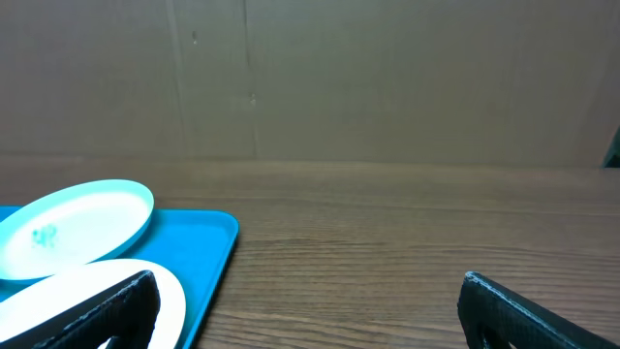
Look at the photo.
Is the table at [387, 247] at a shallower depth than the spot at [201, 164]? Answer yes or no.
Yes.
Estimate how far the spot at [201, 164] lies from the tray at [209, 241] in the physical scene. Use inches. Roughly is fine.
Somewhere around 11 in.
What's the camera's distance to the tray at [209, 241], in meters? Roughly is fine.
The depth is 0.40 m.
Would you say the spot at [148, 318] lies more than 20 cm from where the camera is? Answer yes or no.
No.
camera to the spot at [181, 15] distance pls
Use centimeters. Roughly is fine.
That's 55 cm.
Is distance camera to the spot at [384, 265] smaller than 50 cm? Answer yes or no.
Yes.
